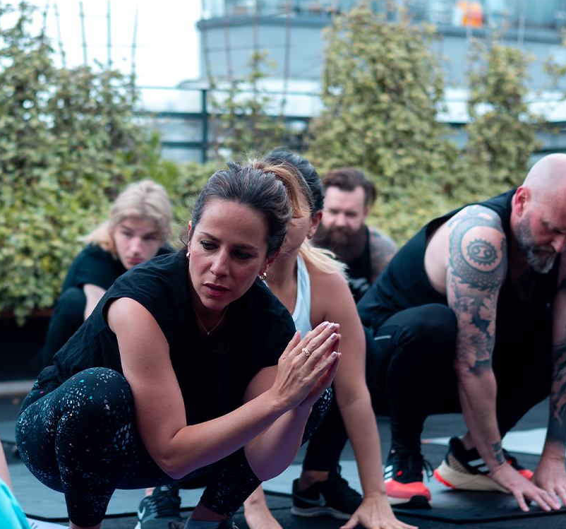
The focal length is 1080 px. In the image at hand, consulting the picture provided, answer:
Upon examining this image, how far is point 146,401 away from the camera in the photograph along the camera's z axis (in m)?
2.23

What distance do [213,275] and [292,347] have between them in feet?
0.82

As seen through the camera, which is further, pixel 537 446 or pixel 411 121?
pixel 411 121

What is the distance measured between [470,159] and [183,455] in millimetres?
6665

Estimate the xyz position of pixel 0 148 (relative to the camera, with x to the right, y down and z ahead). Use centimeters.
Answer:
(-178, -73, 679)

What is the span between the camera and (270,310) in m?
2.47

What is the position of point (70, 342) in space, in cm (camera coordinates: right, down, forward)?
(-50, 18, 253)

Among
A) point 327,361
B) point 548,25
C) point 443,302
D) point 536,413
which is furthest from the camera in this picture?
point 548,25

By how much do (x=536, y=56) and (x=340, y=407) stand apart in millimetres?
9906

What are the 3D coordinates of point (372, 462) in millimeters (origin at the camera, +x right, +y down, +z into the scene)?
(253, 559, 3025)

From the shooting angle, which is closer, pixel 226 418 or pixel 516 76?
pixel 226 418

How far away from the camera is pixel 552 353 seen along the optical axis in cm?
355

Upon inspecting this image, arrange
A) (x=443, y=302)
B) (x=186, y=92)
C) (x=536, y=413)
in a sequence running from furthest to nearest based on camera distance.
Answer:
(x=186, y=92), (x=536, y=413), (x=443, y=302)

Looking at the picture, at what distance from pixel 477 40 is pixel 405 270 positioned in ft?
17.8

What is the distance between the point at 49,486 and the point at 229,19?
840 centimetres

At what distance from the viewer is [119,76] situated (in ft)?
23.9

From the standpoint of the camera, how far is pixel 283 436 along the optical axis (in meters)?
2.37

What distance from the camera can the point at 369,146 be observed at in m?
8.03

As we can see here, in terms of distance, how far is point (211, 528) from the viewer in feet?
8.42

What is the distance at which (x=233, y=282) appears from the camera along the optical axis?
2263 mm

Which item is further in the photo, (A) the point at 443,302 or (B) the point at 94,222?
(B) the point at 94,222

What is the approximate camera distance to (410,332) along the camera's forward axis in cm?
338

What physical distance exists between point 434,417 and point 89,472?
3.99 m
